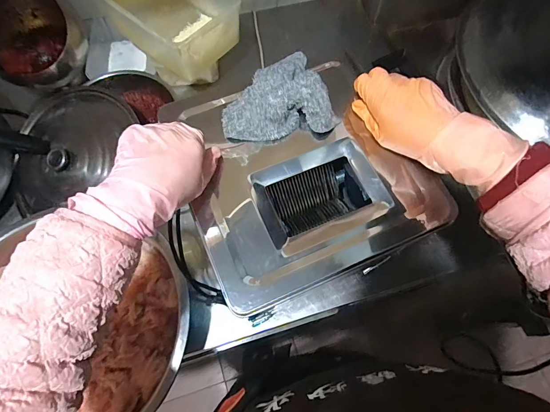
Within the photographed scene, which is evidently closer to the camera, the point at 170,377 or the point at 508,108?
the point at 170,377

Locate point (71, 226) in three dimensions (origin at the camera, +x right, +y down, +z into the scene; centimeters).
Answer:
(-15.4, 1.5, 25.5)

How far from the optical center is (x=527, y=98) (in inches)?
26.84

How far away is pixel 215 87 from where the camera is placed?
2.851 ft

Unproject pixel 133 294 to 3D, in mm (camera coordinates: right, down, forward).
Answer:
(-228, 142, 542)

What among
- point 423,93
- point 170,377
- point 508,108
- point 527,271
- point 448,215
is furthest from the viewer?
point 508,108

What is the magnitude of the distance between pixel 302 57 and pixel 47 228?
0.363m

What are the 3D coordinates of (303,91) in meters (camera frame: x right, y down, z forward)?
(0.034, -0.137, 0.402)

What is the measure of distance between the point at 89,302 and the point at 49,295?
0.026 metres

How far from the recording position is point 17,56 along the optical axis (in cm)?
76.6

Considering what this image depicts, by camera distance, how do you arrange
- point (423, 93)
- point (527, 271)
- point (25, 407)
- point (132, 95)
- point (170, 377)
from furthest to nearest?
point (132, 95), point (170, 377), point (423, 93), point (527, 271), point (25, 407)

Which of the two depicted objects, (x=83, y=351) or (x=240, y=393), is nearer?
(x=83, y=351)

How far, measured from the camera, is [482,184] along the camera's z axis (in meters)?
0.329

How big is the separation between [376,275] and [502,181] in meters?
0.393

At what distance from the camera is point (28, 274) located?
243 mm

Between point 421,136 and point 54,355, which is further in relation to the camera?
point 421,136

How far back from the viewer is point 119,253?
0.265 metres

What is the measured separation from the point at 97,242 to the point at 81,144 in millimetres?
496

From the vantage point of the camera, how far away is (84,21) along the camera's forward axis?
760 mm

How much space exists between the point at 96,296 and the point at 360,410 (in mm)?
210

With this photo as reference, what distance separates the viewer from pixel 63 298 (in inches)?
9.52

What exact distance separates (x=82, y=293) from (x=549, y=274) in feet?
1.280

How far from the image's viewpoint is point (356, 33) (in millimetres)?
1076
